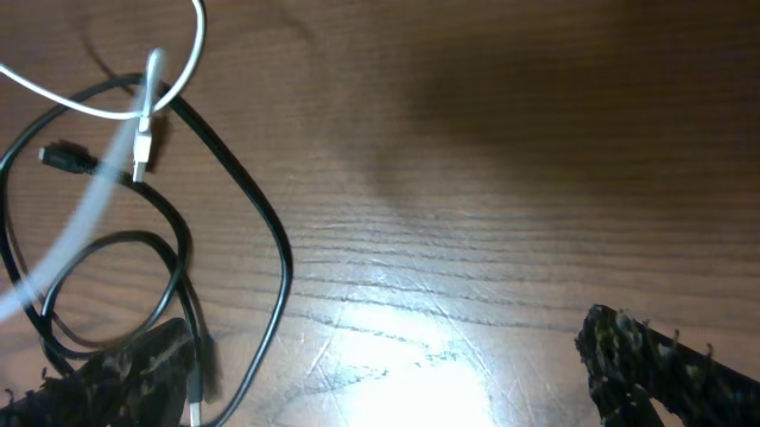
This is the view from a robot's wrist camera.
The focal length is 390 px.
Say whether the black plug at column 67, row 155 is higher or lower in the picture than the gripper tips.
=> Higher.
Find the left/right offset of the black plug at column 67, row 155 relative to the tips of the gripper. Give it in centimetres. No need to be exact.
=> 17 centimetres to the left.
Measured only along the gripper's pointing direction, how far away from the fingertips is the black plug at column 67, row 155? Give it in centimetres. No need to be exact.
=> 12 centimetres.
